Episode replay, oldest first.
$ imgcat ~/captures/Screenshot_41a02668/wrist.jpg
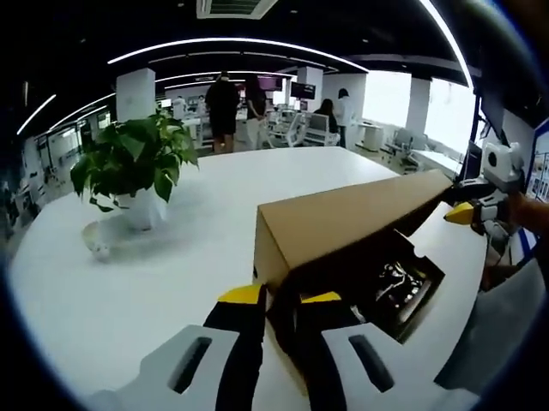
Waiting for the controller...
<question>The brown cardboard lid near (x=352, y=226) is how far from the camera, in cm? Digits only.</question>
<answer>9.6</answer>
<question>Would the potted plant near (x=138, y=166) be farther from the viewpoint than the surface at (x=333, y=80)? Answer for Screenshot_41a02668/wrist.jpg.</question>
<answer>No.</answer>
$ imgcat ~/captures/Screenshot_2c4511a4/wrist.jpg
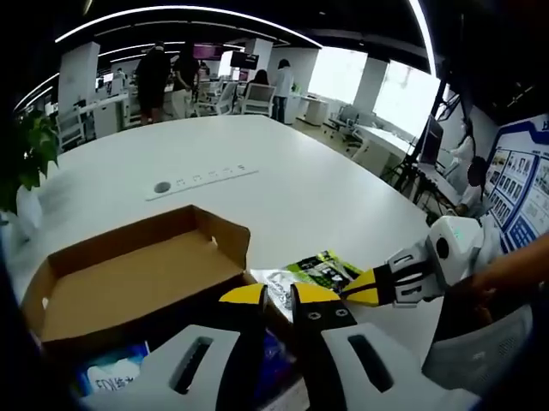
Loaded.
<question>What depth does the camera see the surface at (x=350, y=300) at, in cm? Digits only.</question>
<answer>19.1</answer>
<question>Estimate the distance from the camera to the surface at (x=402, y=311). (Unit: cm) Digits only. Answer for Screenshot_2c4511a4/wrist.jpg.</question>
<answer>22.5</answer>
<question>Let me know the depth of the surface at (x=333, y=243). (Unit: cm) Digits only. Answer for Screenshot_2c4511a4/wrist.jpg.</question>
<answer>32.8</answer>
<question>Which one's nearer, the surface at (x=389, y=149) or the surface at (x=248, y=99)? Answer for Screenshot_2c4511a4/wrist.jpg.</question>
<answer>surface at (x=389, y=149)</answer>
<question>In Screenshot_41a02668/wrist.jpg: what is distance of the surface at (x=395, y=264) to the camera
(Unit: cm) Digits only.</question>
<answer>27.0</answer>
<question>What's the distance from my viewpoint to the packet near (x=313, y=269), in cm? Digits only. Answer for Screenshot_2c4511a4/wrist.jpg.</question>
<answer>25.5</answer>
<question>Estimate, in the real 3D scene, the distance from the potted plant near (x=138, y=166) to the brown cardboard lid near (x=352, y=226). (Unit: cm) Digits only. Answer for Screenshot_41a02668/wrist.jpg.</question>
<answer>40.6</answer>
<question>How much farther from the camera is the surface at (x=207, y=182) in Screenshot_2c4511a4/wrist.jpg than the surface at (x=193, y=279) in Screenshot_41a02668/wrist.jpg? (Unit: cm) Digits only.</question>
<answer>8.8</answer>
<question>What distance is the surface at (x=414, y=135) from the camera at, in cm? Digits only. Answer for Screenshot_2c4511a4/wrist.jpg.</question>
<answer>329.5</answer>
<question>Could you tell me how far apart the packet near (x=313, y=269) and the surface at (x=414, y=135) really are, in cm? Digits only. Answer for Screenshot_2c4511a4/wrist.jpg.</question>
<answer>476.9</answer>
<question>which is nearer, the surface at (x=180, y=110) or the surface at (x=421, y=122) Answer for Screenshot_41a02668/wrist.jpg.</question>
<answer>surface at (x=421, y=122)</answer>
